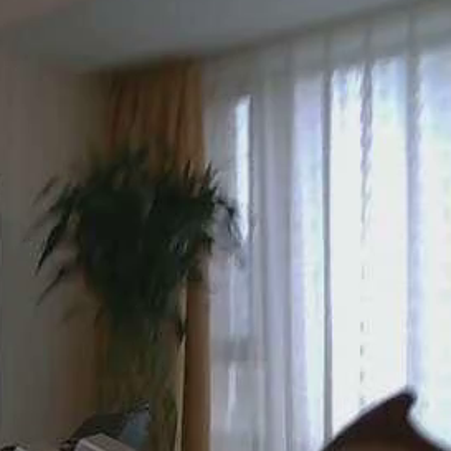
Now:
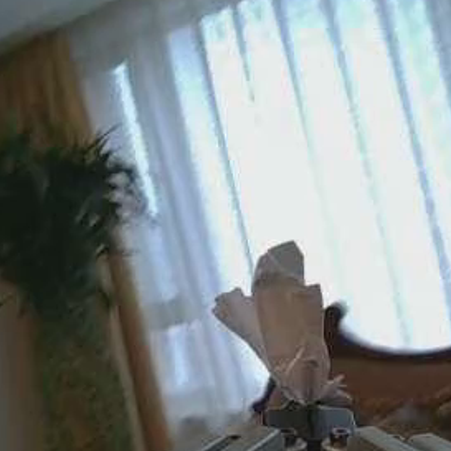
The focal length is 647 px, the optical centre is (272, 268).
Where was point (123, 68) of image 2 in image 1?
[246, 107]
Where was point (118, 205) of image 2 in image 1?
[212, 240]
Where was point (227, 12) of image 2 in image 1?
[359, 69]
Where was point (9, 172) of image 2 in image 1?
[118, 188]
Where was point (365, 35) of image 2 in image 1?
out of view
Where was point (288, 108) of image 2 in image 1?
[399, 179]
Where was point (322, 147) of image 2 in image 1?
[426, 226]
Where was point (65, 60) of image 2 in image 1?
[193, 88]
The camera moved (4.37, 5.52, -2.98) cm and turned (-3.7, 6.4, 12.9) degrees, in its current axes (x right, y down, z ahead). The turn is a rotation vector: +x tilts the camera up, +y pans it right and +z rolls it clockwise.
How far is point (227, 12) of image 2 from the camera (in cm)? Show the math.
In image 1: (359, 69)
Lens distortion: small
Without the rotation = (359, 69) rotated by (3.7, -6.4, -12.9) degrees = (236, 17)
Shift in x = 236 - 227 = 9 px, too small to triangulate
Depth: about 261.7 cm
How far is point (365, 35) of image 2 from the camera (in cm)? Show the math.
In image 1: out of view, so can't triangulate
Depth: about 238.9 cm
